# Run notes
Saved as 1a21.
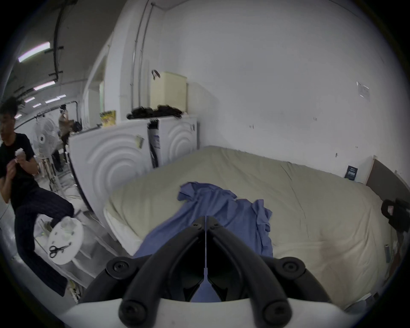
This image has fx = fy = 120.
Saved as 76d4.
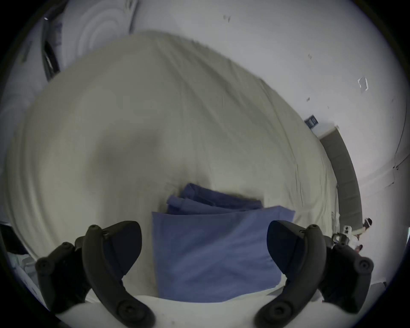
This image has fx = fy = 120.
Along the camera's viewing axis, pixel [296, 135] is 53.0 centimeters out.
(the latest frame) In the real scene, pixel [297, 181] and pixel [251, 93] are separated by 41.5 centimeters, point to point.
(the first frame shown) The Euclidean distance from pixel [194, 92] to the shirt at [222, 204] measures 137.7 centimeters.
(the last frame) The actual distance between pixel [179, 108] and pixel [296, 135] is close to 62.6 centimeters.
